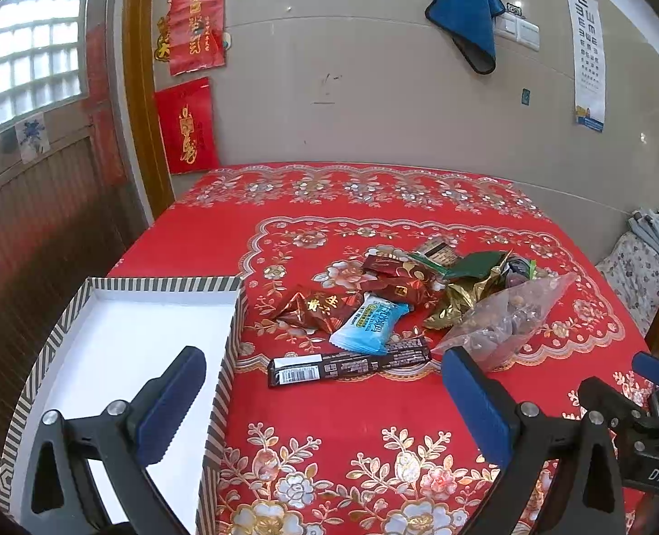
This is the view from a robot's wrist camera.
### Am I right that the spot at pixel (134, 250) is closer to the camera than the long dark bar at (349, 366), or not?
no

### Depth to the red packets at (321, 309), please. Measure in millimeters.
251 millimeters

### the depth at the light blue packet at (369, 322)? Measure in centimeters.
23.9 centimeters

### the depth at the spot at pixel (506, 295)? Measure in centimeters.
21.0 centimeters

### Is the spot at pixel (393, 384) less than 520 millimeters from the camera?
yes

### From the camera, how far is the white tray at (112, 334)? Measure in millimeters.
236 millimeters

